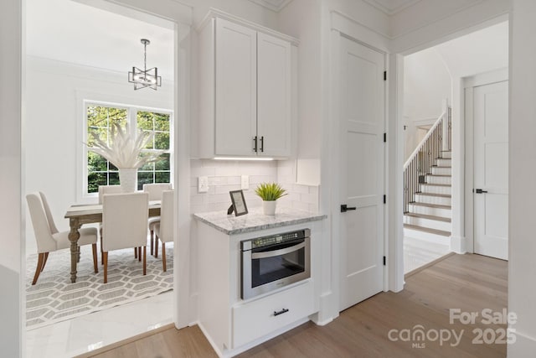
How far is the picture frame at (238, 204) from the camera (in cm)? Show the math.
Edges: (237, 189), (237, 216)
Actual size ~ 22.0 cm
Size in pixels = 216 - 189 = 27 px
Focal length ~ 270 px
Depth = focal length * actual size / size in pixels = 270 * 22.0 / 27 = 220.0 cm
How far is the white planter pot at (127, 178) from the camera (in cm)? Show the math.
Edges: (127, 167), (127, 192)
Actual size ~ 32.4 cm
Size in pixels = 192 - 167 = 25 px
Depth = focal length * actual size / size in pixels = 270 * 32.4 / 25 = 349.9 cm
